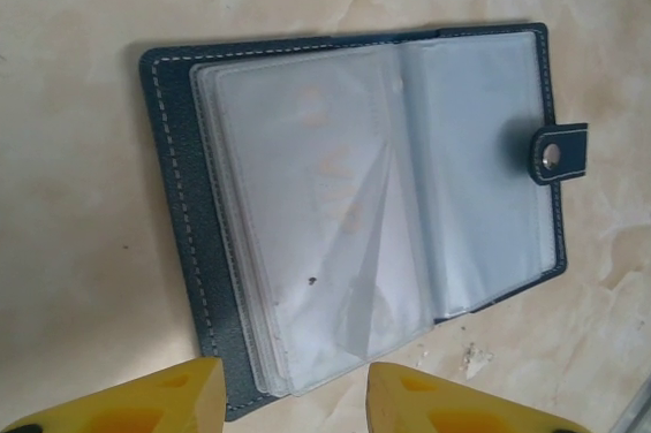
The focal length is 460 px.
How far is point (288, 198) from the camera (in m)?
0.129
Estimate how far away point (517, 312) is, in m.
0.193
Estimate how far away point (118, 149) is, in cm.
11.8
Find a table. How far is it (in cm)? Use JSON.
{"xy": [36, 167], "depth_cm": 11.0}
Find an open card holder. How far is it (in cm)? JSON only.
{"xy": [180, 225], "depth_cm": 12.3}
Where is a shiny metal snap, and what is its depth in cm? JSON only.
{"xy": [552, 156], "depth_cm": 16.6}
